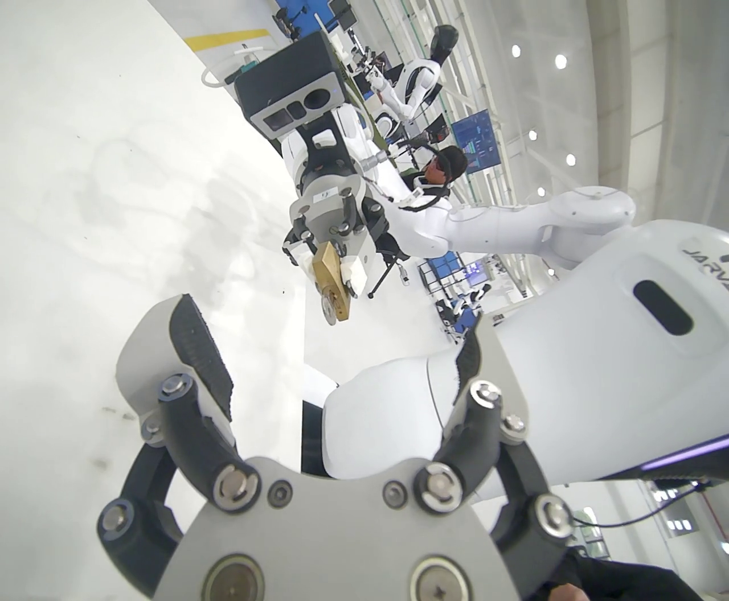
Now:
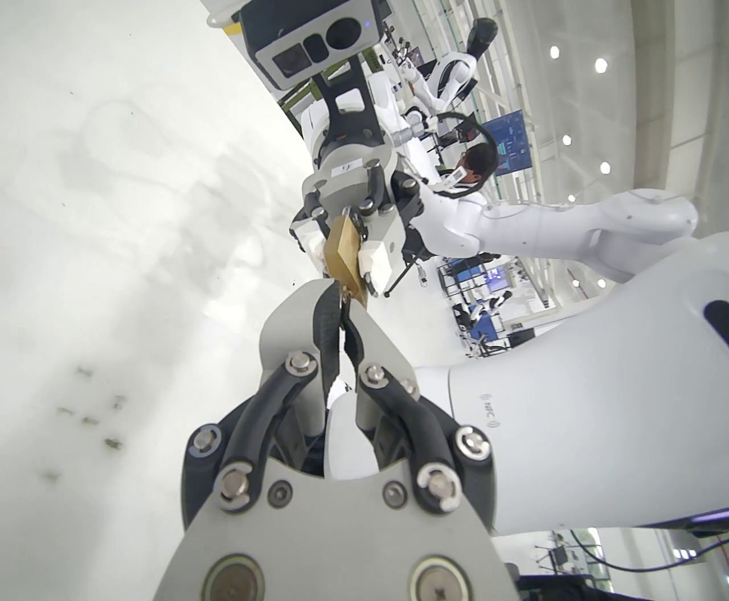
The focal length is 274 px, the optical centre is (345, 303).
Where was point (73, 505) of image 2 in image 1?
[121, 486]
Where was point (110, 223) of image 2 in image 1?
[126, 251]
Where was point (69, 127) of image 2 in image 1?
[81, 169]
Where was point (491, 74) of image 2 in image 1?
[457, 75]
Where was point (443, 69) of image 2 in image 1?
[409, 75]
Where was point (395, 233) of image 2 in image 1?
[367, 248]
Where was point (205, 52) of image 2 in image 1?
[186, 84]
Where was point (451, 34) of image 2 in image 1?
[416, 37]
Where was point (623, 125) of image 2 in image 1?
[585, 118]
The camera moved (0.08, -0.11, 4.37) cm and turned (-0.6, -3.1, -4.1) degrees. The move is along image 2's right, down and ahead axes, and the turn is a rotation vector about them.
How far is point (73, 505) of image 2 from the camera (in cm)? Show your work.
Match in image 1: (121, 486)
Lens distortion: too large to triangulate
Depth: about 12.7 cm
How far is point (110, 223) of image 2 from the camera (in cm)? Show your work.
Match in image 1: (126, 251)
Lens distortion: too large to triangulate
Depth: about 19.5 cm
